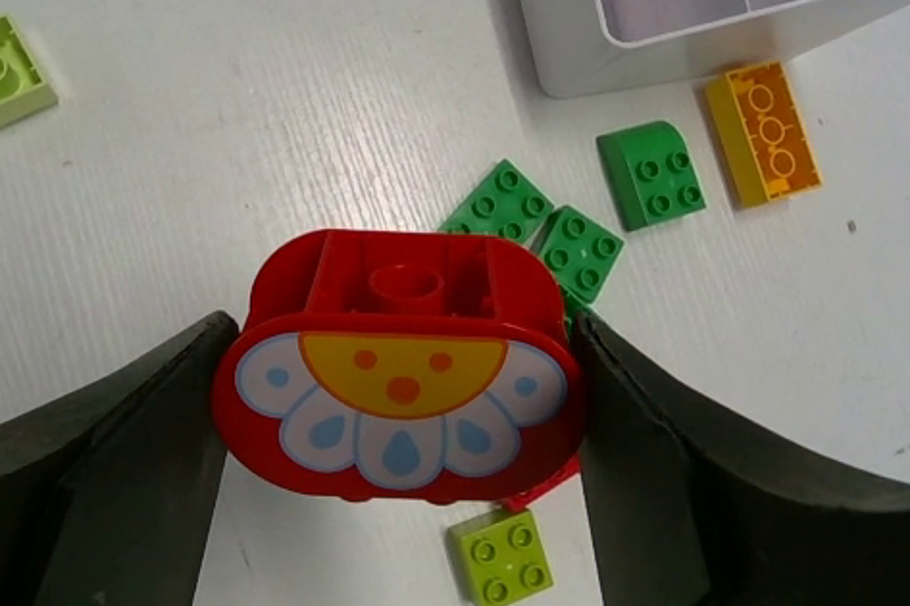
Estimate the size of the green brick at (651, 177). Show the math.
True span ≈ 4.5 cm
Edges: (635, 128), (666, 220)
Apparent span = √((666 − 635)² + (220 − 128)²) = 97 px
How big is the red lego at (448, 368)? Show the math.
True span ≈ 5.8 cm
Edges: (221, 362), (580, 373)
Apparent span = √((580 − 221)² + (373 − 362)²) = 359 px
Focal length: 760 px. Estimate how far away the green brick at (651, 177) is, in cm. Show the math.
Depth = focal length × true span ÷ apparent span = 760 × 4.5 ÷ 97 = 35.3 cm
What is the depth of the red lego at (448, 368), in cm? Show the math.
Depth = focal length × true span ÷ apparent span = 760 × 5.8 ÷ 359 = 12.3 cm
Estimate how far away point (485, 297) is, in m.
0.127
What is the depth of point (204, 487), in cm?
12.5
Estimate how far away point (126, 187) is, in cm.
30.3
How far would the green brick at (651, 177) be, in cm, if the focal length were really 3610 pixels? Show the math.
Depth = focal length × true span ÷ apparent span = 3610 × 4.5 ÷ 97 = 167.5 cm
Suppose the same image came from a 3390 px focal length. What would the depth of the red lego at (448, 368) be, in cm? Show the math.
Depth = focal length × true span ÷ apparent span = 3390 × 5.8 ÷ 359 = 54.8 cm
